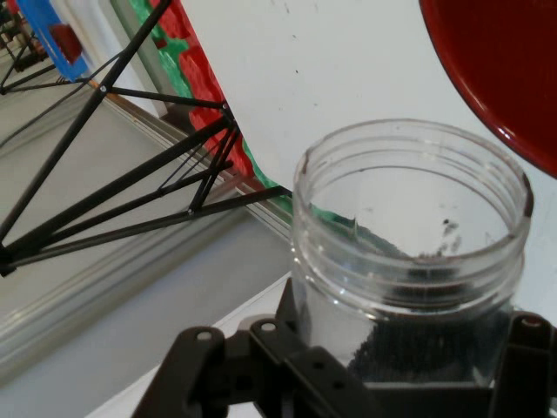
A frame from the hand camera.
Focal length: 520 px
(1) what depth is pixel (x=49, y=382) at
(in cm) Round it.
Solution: Looks like 93 cm.
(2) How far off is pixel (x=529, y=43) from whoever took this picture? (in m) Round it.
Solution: Around 0.23 m.
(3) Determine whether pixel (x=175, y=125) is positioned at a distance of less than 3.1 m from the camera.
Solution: Yes.
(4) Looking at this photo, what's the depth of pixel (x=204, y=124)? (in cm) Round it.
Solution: Looks like 117 cm.
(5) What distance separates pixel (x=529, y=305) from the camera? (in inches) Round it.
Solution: Pixel (x=529, y=305) sits about 16 in away.
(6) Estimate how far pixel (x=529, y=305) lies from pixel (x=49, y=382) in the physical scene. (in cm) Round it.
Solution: About 83 cm, straight-line.
